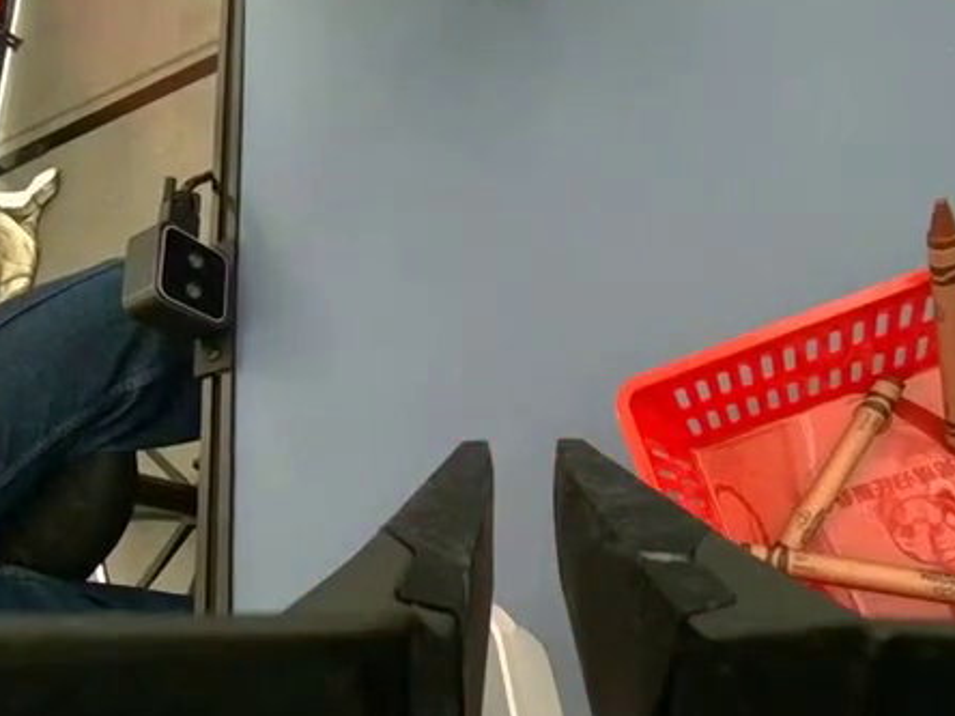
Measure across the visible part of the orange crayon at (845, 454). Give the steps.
True size ~ 6.7 cm
Edge pixels: (788, 545), (894, 378)
Size in pixels = sqrt((894 - 788)**2 + (545 - 378)**2) = 198 px
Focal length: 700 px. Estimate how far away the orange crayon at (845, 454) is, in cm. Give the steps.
Distance = focal length * true size / size in pixels = 700 * 6.7 / 198 = 23.7 cm
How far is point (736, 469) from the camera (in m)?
0.250
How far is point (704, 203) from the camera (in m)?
0.293
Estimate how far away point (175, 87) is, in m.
1.881
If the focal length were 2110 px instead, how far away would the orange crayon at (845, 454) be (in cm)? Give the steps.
Distance = focal length * true size / size in pixels = 2110 * 6.7 / 198 = 71.4 cm
